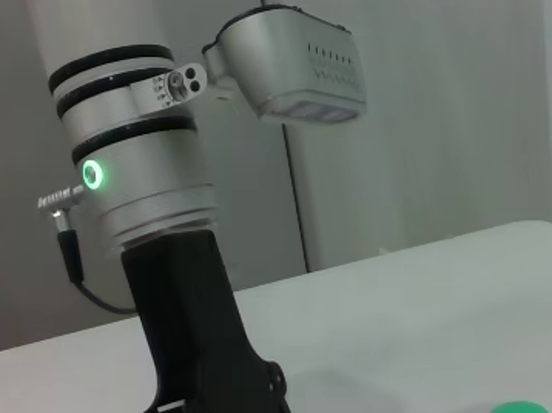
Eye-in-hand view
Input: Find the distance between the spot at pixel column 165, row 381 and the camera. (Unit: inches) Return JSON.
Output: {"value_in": 15.8}
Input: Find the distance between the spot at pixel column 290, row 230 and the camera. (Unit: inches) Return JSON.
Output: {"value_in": 93.3}
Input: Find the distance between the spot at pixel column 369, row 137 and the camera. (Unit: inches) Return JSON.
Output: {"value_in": 68.2}
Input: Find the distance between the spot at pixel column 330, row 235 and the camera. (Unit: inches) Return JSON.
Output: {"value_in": 83.7}
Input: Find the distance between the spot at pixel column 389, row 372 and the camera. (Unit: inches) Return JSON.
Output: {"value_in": 24.2}
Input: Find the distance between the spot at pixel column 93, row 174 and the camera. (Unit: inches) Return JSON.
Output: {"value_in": 15.9}
